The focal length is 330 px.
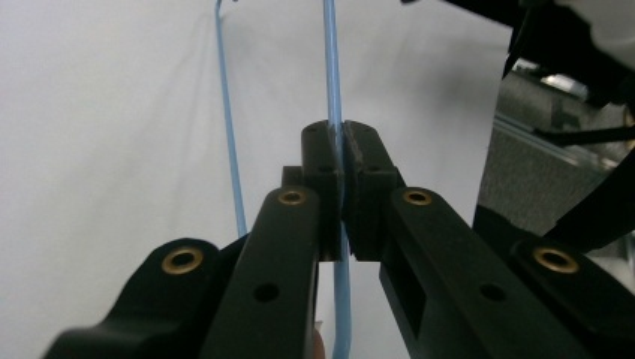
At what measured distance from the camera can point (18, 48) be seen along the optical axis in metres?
0.259

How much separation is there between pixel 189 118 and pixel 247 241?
0.215 meters

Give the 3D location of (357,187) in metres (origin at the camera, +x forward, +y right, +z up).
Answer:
(0.087, 0.011, -0.002)

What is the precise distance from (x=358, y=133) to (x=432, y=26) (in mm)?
335

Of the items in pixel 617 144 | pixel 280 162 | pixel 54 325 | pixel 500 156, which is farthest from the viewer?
pixel 617 144

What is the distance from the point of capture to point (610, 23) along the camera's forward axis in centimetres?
24.6

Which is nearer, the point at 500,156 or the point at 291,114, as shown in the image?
the point at 291,114

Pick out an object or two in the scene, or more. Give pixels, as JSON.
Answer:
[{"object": "blue wire", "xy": [333, 74]}]

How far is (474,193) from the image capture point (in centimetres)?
26.6

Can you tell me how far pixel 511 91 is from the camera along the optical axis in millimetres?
1346

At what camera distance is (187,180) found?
22.8 centimetres

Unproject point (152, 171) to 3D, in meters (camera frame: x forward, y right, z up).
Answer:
(0.227, -0.116, 0.006)

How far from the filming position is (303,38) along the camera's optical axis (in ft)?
1.066

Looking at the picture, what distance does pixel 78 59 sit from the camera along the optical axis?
0.265 meters

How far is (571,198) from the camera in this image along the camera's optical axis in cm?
114.7

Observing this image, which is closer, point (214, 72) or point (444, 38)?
point (214, 72)

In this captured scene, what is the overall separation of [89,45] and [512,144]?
1335 mm

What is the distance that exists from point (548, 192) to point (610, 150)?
441mm
